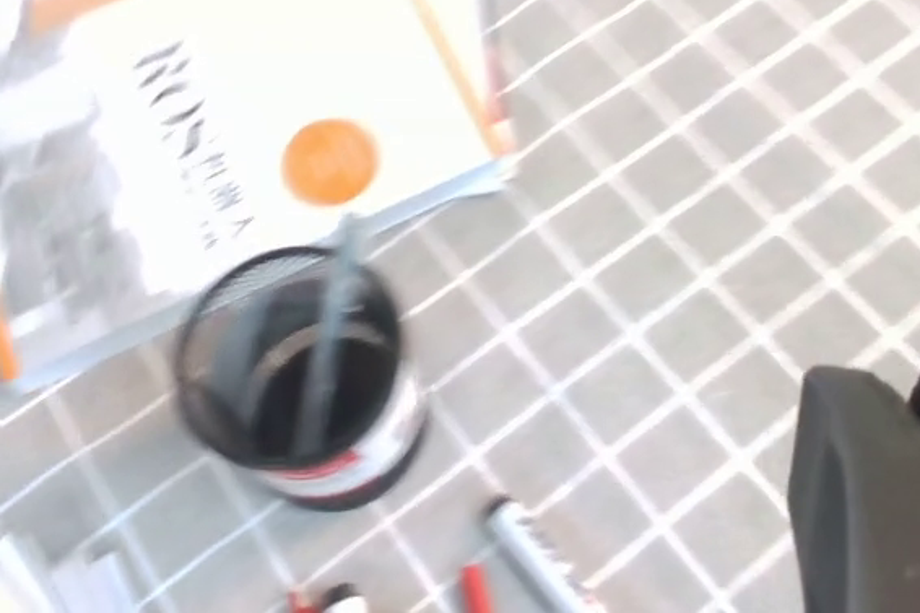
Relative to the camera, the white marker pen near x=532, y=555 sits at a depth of 421 millimetres.
